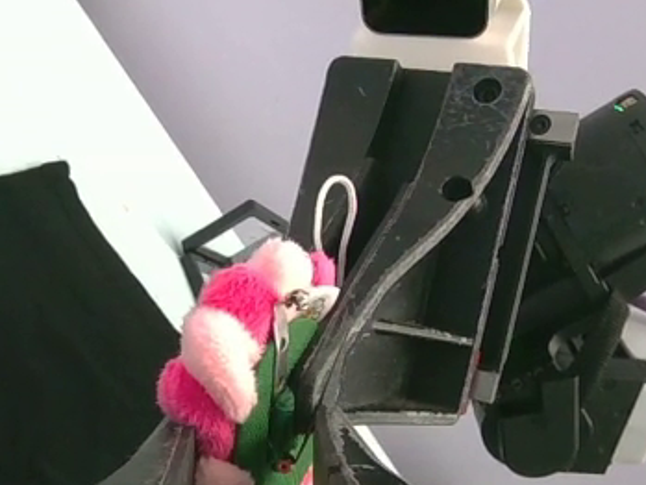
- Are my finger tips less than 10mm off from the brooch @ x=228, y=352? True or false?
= false
